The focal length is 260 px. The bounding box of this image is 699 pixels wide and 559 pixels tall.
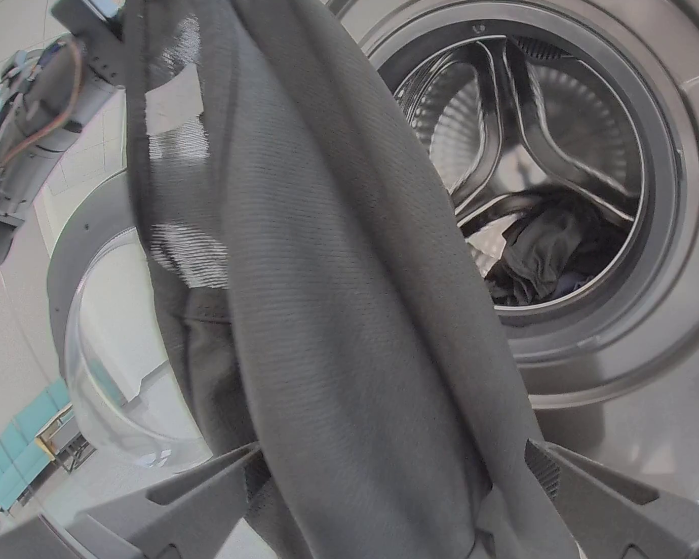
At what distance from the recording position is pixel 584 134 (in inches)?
11.06

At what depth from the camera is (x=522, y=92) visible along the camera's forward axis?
322 millimetres

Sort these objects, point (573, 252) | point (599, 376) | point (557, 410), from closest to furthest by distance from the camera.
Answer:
point (599, 376) → point (557, 410) → point (573, 252)

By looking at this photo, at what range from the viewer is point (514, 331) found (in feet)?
0.80

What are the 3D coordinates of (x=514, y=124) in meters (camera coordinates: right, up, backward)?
(0.258, 0.266, -0.350)

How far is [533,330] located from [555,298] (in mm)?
61

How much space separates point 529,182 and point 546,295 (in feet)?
0.77

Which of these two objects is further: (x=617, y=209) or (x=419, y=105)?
(x=419, y=105)

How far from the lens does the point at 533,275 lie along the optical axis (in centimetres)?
26.6

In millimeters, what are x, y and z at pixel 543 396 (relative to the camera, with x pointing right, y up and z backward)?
(207, -125, -216)

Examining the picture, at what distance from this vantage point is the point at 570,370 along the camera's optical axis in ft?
0.61

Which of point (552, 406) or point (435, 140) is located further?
point (435, 140)

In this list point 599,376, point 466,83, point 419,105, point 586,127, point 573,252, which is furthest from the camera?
point 419,105

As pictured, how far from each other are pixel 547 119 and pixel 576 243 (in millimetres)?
238

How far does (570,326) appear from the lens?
0.584 feet

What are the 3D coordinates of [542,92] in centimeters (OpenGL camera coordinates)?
(28.9, 31.4, -30.3)

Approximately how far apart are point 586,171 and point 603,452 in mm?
413

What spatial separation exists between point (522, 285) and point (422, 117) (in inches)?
14.84

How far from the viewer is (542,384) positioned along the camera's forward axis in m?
0.21

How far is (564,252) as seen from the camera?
0.24m

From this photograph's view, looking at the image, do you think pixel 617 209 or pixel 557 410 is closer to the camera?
pixel 557 410

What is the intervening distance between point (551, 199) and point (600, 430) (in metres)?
0.34

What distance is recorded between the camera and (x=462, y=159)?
444 mm
